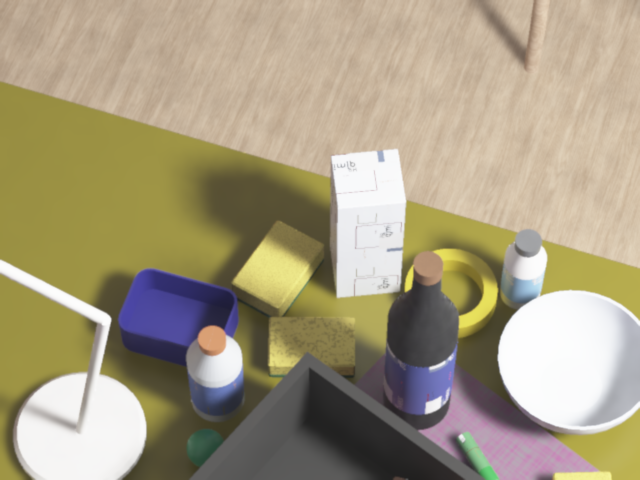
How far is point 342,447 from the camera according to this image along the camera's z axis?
224.6 cm

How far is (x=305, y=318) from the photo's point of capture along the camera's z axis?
230.2cm

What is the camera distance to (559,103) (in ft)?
11.979

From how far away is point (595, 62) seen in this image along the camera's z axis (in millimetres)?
3699

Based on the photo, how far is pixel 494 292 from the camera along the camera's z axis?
2326mm

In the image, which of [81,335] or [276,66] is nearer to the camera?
[81,335]

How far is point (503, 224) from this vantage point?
3.517m

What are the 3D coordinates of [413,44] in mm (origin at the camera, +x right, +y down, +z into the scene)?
(173, -361, 3721)

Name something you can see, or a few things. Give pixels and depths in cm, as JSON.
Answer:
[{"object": "ball", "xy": [203, 445], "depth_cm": 220.5}]

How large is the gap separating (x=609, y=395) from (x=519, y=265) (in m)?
0.179

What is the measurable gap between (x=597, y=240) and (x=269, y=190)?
47.35 inches

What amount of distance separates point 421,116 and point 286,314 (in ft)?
4.437

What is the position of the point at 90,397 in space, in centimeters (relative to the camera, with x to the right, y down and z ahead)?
(-24.4, 16.8, 214.5)

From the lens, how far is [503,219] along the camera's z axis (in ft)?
11.555

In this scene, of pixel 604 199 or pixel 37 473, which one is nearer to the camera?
pixel 37 473

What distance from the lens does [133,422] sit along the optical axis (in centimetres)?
224.6

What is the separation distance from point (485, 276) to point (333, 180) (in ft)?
0.790

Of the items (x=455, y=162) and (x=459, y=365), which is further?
(x=455, y=162)
